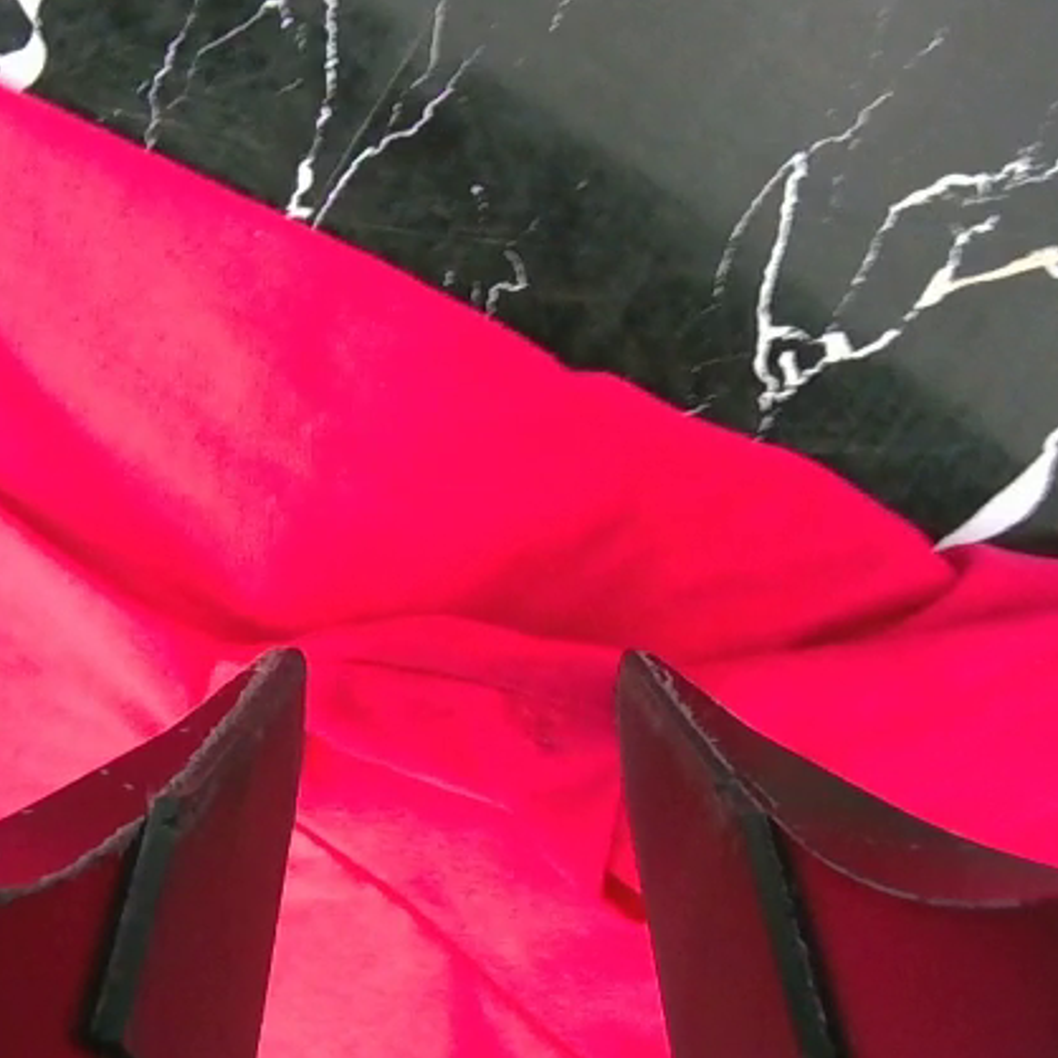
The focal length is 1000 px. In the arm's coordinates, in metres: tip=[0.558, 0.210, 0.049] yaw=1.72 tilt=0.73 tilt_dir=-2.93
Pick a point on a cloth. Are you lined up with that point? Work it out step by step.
Cloth: at (39, 431)
Spot straight below the gripper: (465, 639)
Offset right in the image ≈ -0.076 m
Offset up in the image ≈ 0.036 m
Image right, in the arm's axes = (cos(yaw), sin(yaw)) = (cos(1.72), sin(1.72)) = (-0.149, 0.989)
Image up, in the arm's axes = (-sin(yaw), cos(yaw)) = (-0.989, -0.149)
Move = offset right × image right + offset up × image up = -0.076 × (-0.149, 0.989) + 0.036 × (-0.989, -0.149) = (-0.024, -0.081) m
Goal = tip + move = (0.558, 0.210) + (-0.024, -0.081) = (0.534, 0.129) m
Distance to move = √((-0.024)² + (-0.081)²) = 0.084 m
Lined up (within 0.02 m)? 0.084 ≥ 0.02, so no
